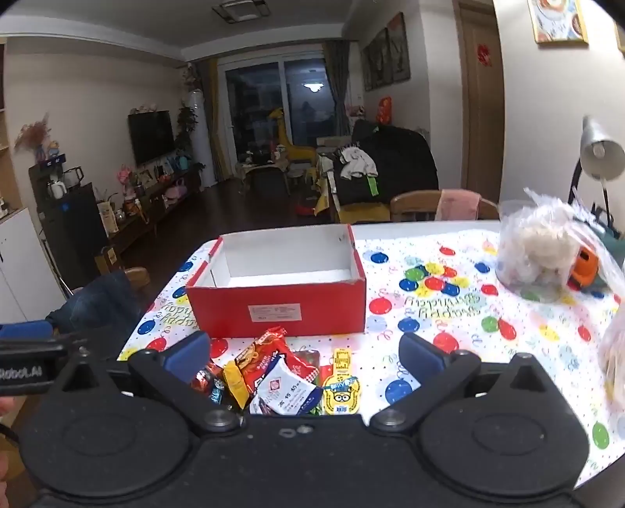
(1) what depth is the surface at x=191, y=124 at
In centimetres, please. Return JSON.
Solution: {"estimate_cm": 415.2}
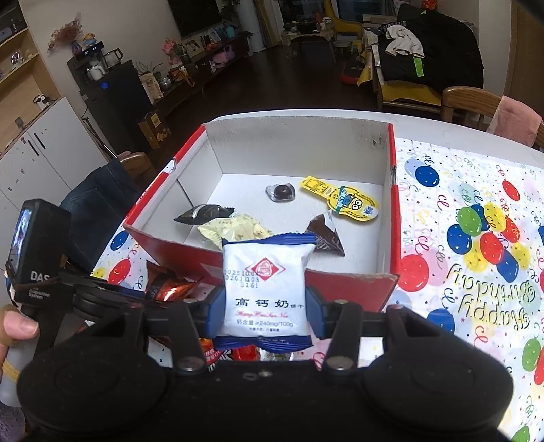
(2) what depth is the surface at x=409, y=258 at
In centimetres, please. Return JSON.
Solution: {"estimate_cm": 27.4}
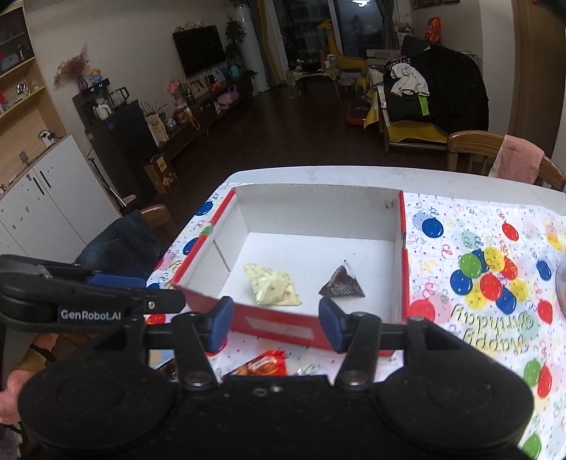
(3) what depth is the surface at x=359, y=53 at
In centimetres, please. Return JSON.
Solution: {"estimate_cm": 354.7}
